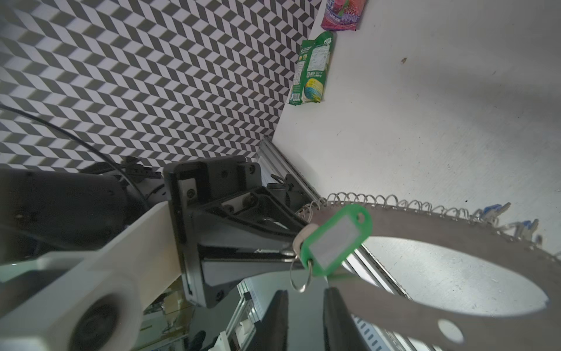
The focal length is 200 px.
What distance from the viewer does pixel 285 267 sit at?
0.391 ft

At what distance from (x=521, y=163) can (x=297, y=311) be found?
0.552 m

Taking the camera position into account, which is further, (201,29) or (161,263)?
(201,29)

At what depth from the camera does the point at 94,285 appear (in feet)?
0.251

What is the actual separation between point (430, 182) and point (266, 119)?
50.9 centimetres

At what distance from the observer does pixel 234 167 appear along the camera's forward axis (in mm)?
160

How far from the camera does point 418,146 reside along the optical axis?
339 millimetres

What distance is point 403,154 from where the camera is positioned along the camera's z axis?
356 millimetres

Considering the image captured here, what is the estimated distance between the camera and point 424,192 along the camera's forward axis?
0.331 meters

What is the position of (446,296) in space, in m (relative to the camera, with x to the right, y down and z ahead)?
(0.234, 0.164, 0.307)

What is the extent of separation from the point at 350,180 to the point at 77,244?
1.337 feet

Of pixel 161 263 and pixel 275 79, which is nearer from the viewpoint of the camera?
pixel 161 263

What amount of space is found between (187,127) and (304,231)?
0.564 meters

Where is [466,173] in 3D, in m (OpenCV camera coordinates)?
(0.252, -0.016, 0.292)

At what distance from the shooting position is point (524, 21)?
0.253m

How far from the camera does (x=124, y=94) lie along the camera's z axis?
1.444 ft

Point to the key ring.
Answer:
(337, 243)

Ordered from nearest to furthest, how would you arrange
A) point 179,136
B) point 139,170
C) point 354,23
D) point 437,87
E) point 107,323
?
1. point 107,323
2. point 139,170
3. point 437,87
4. point 354,23
5. point 179,136
